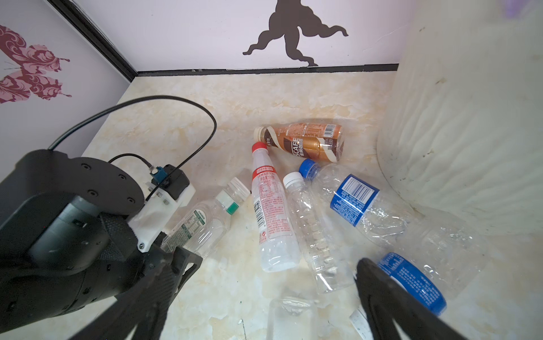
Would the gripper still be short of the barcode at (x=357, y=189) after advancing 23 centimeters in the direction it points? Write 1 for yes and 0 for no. 0
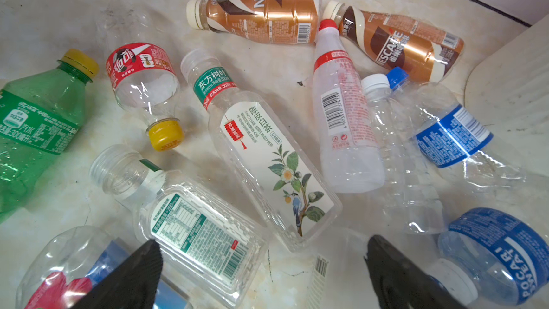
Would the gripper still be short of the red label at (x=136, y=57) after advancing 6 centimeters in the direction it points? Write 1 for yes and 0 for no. 1
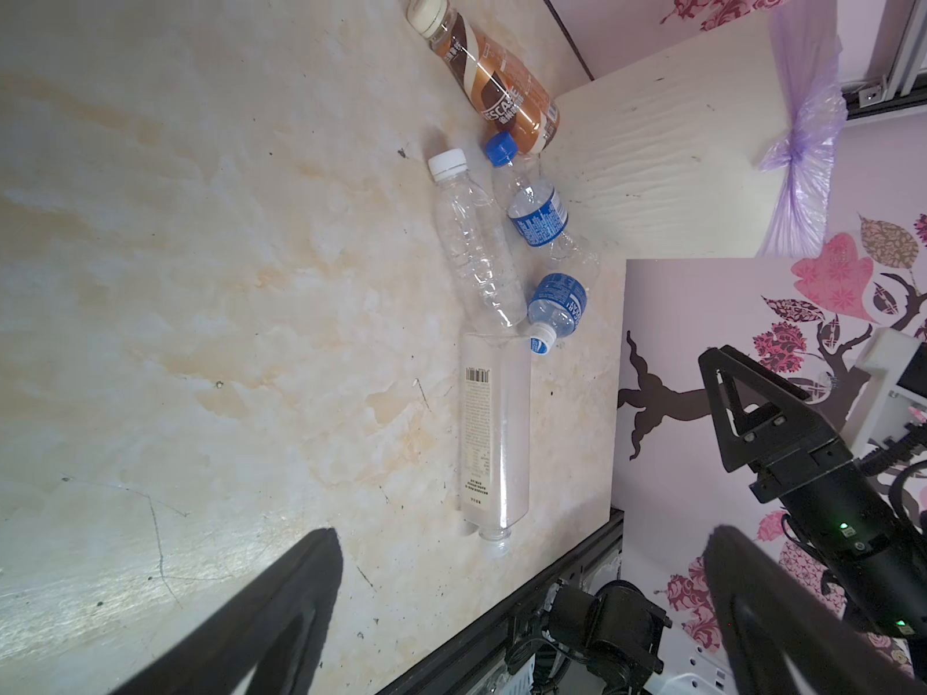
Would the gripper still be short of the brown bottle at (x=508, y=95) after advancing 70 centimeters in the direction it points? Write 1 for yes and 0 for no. 0
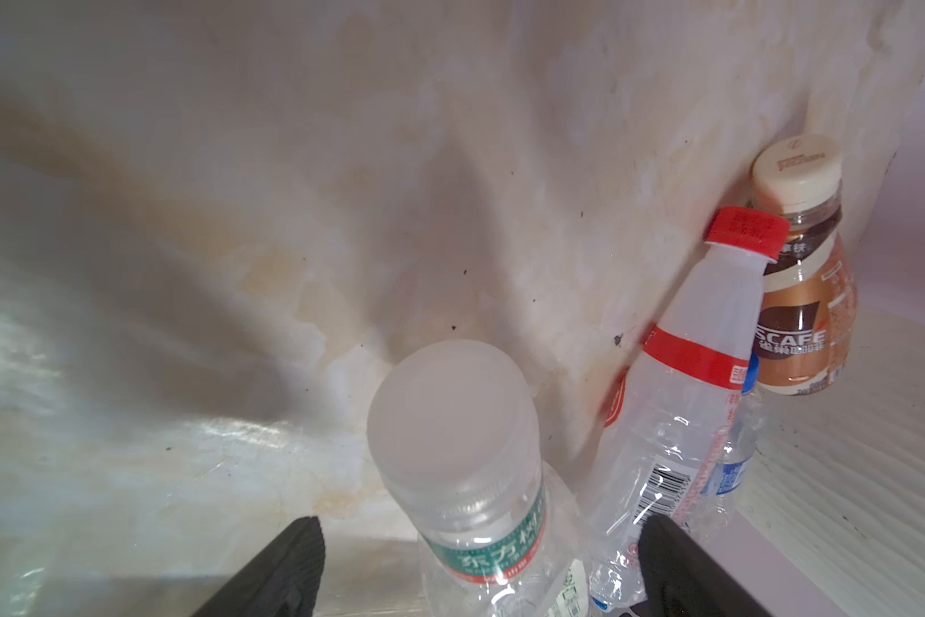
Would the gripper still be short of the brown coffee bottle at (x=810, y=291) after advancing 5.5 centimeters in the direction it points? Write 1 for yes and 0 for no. 1
